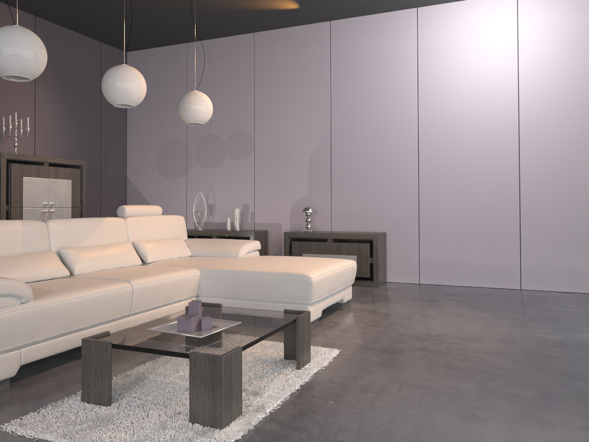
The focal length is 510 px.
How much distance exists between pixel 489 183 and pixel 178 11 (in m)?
3.83

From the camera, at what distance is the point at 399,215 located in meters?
5.59

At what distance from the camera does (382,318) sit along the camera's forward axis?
12.5ft

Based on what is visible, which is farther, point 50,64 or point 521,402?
point 50,64

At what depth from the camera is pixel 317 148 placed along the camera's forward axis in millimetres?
5976

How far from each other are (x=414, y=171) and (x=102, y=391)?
13.6ft

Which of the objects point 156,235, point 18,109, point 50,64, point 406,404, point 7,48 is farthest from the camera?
point 50,64

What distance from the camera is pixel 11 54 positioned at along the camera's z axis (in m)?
2.70

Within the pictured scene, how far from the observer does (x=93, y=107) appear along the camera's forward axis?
654 cm

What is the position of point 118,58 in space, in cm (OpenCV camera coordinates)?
(-241, -188, 696)

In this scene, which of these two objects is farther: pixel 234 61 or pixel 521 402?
pixel 234 61

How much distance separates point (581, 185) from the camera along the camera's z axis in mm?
4906

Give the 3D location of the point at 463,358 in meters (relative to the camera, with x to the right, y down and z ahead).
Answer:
(0.94, 0.90, 2.81)

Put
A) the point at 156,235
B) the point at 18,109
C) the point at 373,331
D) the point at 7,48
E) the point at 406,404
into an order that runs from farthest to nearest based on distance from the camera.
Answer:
the point at 18,109, the point at 156,235, the point at 373,331, the point at 7,48, the point at 406,404

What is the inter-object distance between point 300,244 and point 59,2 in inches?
143

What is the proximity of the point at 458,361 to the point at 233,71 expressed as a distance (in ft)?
15.5

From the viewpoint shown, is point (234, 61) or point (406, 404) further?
point (234, 61)

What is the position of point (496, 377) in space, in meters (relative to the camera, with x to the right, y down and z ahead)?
(1.00, 0.89, 2.51)

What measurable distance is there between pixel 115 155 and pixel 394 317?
15.2 feet

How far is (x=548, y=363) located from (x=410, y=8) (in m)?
4.09

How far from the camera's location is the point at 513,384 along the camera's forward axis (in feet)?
7.90

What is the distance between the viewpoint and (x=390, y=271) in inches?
221

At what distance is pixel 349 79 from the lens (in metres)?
5.84
